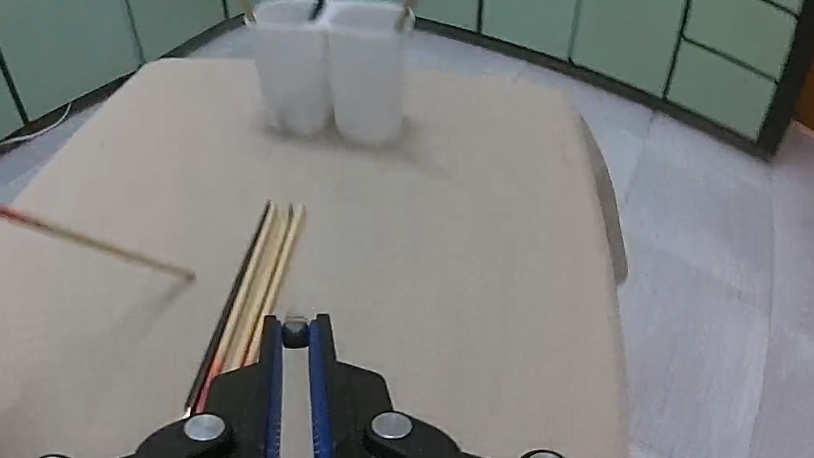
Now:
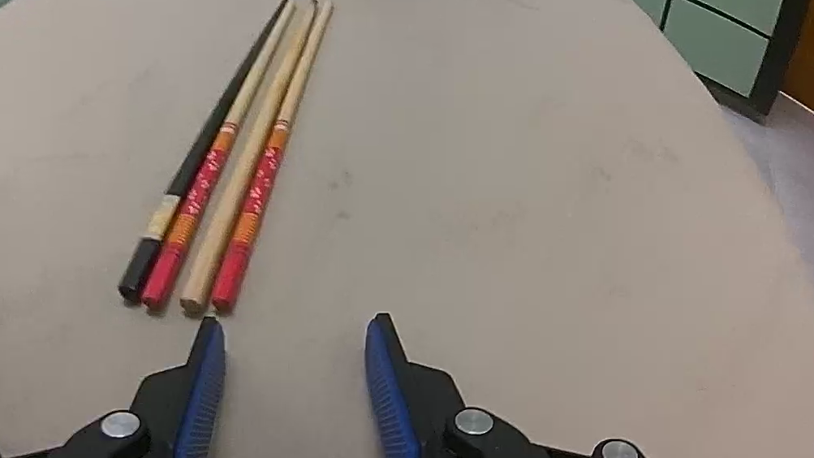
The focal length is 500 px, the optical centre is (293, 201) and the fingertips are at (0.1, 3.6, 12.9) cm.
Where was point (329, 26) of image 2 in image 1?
[300, 233]
